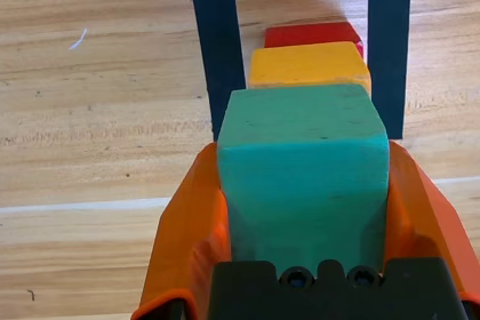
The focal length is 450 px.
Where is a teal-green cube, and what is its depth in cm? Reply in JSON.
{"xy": [302, 150], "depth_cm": 10.4}
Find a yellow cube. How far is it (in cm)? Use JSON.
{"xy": [348, 62], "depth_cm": 15.6}
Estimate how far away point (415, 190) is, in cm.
10.8
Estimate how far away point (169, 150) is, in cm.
24.8
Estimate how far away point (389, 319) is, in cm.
6.9
